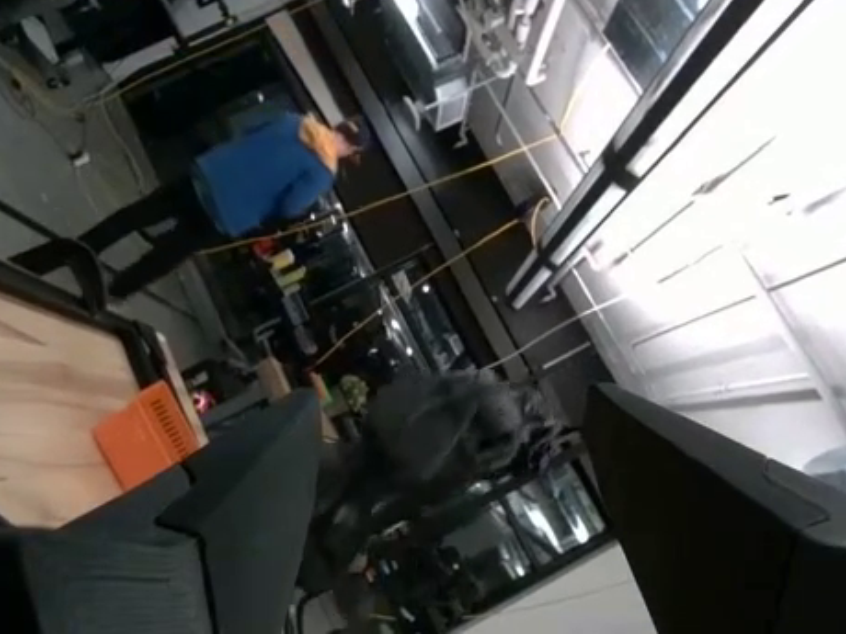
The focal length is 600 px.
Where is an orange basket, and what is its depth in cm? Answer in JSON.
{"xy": [144, 438], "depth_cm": 61.8}
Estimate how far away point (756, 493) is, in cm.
6.4
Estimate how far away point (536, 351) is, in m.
4.843
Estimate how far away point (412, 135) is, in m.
5.102
